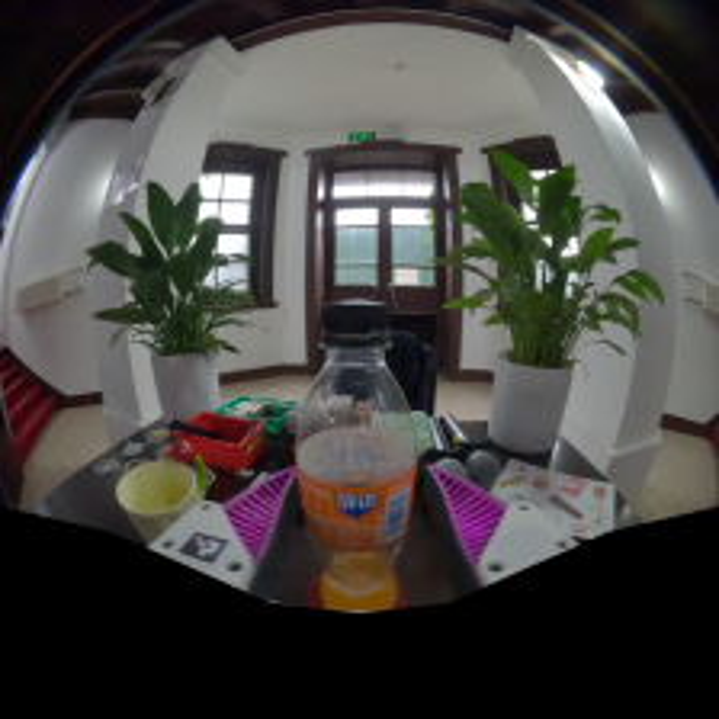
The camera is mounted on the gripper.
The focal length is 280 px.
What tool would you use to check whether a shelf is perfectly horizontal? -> A spirit level
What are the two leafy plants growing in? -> White pots
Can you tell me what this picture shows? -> A bottle with an orange label stands between the gripper's purple fingers at a cluttered dark table, with potted plants, windows and a door in a white-walled room behind.
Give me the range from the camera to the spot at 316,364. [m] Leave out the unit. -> 3.51
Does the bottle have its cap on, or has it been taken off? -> The cap is on the bottle.
